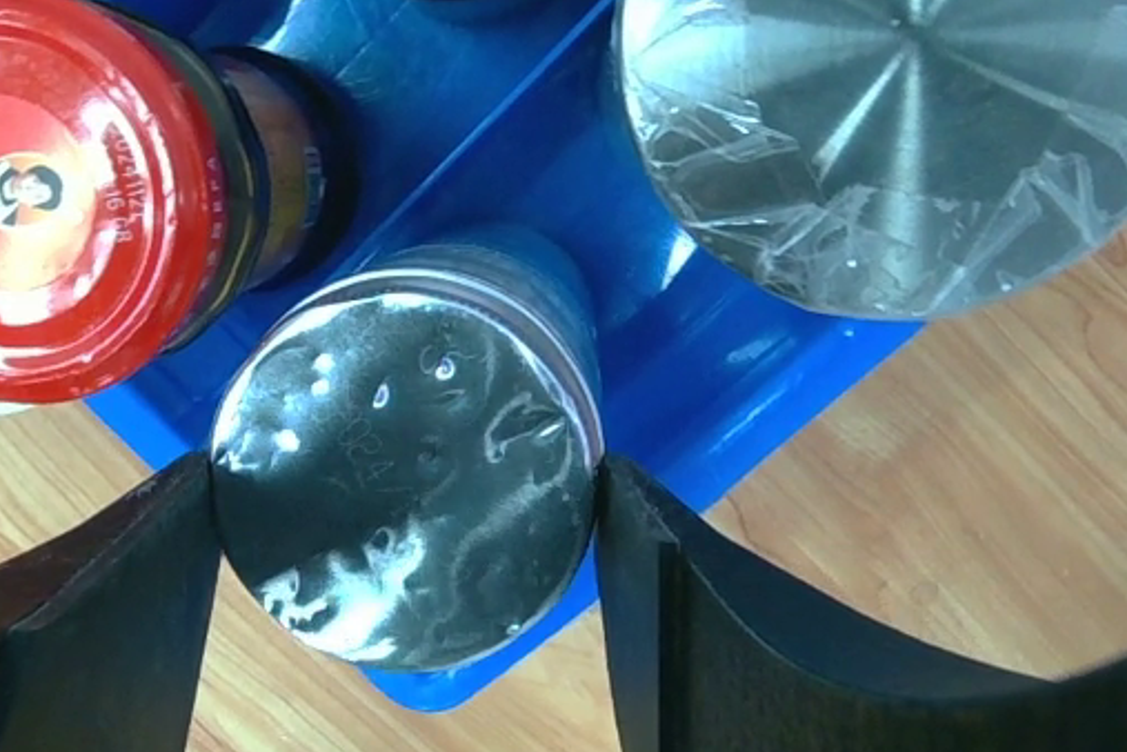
Let's figure out how wide the silver-lidded jar at (405, 448) is.
A: 7.9 centimetres B: 5.4 centimetres C: 17.1 centimetres D: 11.6 centimetres
B

Roughly how far is the red-lidded jar at (72, 170) from the blue bin at (465, 74) in the actual scene?
A: 9.4 centimetres B: 23.0 centimetres C: 6.0 centimetres D: 14.7 centimetres
D

Depth to the red-lidded jar at (72, 170), please.
A: 4.1 centimetres B: 7.7 centimetres C: 2.2 centimetres D: 14.4 centimetres
D

